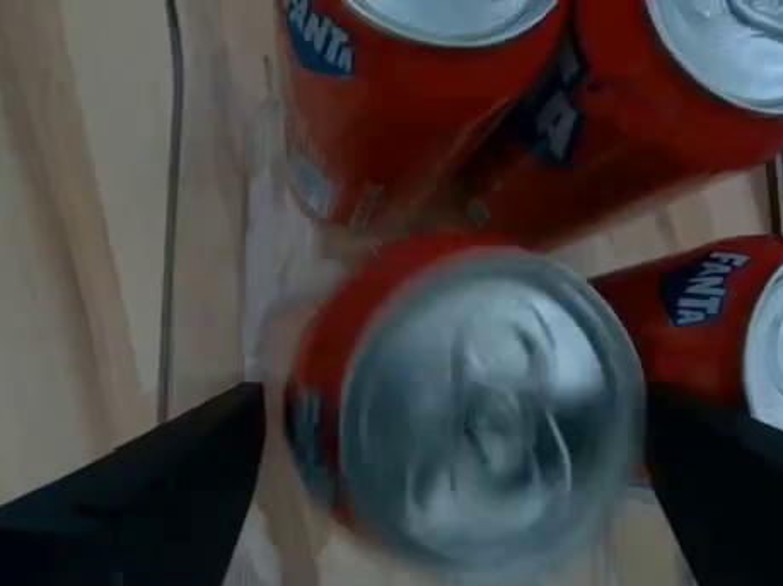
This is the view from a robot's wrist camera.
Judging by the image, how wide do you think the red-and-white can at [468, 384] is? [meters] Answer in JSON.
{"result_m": 0.060}
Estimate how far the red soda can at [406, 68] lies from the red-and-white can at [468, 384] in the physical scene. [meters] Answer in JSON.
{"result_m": 0.061}
